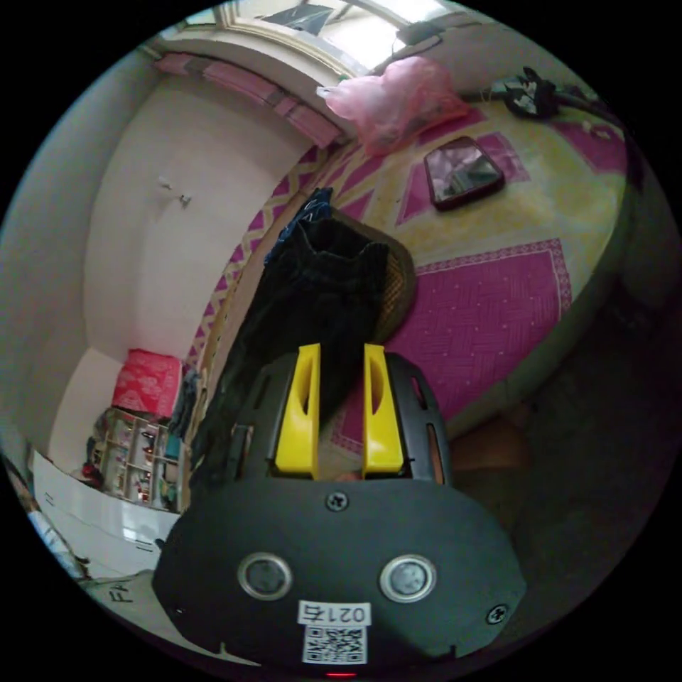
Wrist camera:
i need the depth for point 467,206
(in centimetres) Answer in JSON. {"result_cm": 22.1}
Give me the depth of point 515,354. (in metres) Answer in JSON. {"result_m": 0.140}
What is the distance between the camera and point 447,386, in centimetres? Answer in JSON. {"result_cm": 18.3}
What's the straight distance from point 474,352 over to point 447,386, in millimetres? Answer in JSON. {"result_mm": 43}
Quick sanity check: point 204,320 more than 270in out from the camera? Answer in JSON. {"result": false}
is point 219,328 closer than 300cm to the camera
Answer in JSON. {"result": true}
